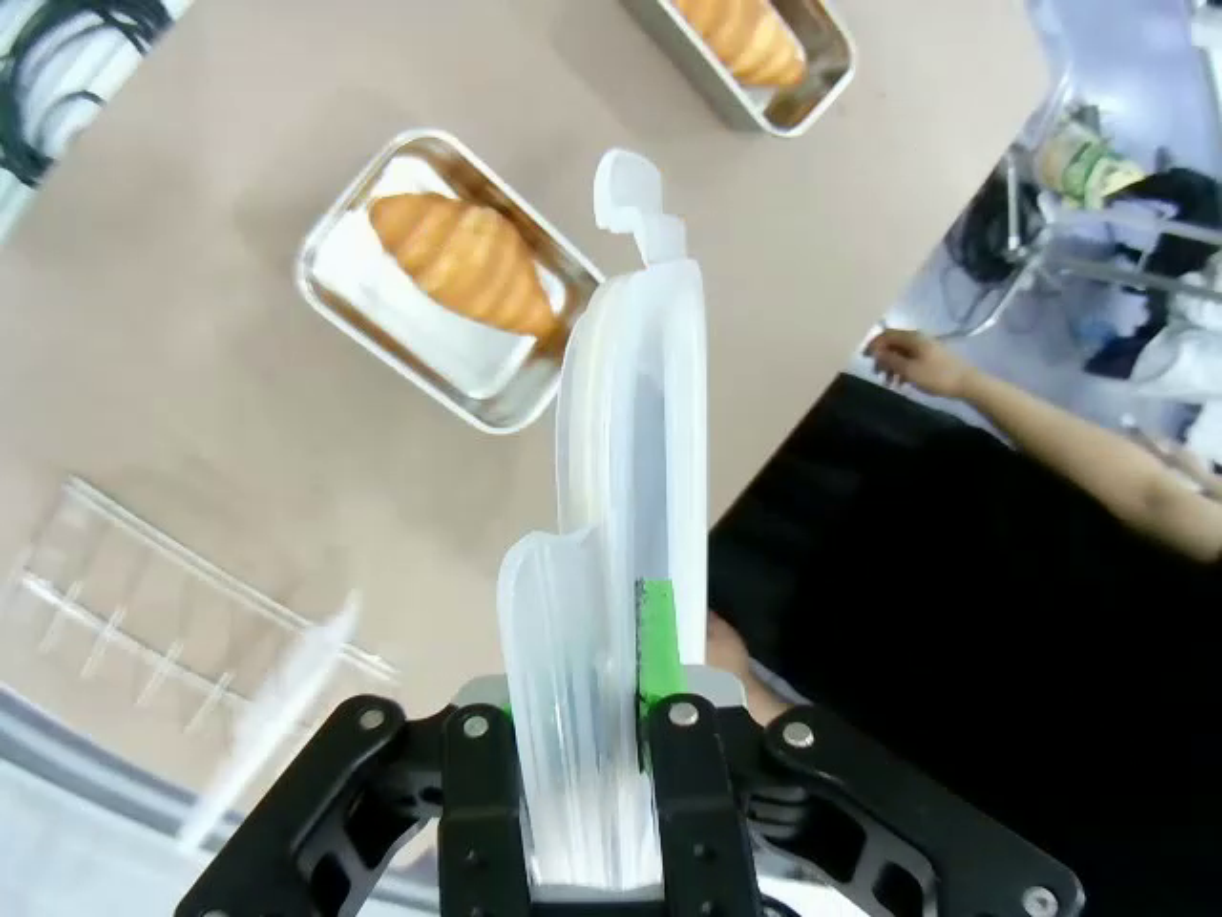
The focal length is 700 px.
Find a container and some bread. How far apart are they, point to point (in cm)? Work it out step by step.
Container: pixel (493, 377), depth ≈ 48.8 cm
Bread: pixel (461, 249), depth ≈ 40.6 cm
Difference across the image ≈ 6.9 cm
Depth difference = 48.8 − 40.6 = 8.2 cm
Straight-line distance = √(difference across the image² + depth difference²) = √(6.9² + 8.2²) = 10.7 cm
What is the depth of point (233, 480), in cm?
42.7
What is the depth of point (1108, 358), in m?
2.27
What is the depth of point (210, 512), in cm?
42.6
